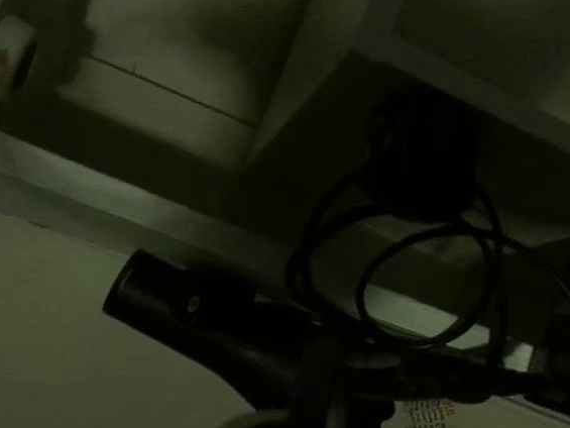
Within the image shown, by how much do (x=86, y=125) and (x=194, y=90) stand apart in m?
0.099

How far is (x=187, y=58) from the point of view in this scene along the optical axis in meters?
0.715

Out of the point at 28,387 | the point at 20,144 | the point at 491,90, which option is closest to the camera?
the point at 491,90

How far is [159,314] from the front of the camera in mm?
528

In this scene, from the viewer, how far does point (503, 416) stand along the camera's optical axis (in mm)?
757

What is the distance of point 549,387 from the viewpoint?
1.306 feet

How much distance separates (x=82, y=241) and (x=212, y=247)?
11.19 inches

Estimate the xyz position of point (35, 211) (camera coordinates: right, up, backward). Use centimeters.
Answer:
(-17.4, 0.0, -56.4)

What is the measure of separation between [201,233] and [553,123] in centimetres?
20.5

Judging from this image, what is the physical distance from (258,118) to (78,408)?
0.307 m

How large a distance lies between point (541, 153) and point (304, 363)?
0.239 metres

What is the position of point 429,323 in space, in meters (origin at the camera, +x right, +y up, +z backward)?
(0.090, -0.068, -0.452)

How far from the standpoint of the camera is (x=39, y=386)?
0.676 m

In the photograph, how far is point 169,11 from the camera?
722 mm

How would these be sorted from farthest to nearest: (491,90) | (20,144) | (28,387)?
(28,387)
(20,144)
(491,90)

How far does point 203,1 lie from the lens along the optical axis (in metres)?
0.726

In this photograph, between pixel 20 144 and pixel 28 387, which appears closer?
pixel 20 144

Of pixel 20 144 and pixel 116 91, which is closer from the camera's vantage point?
pixel 20 144

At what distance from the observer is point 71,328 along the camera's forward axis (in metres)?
0.683

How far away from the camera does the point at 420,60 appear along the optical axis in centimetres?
31.6

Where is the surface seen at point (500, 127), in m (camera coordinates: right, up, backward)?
(0.098, 0.040, -0.329)

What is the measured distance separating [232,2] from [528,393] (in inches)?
18.87
